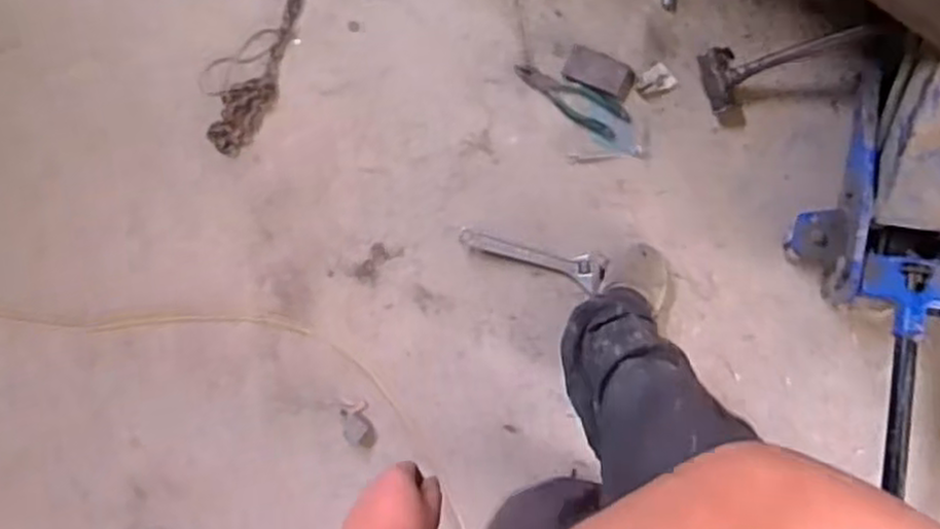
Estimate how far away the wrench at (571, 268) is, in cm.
135.4
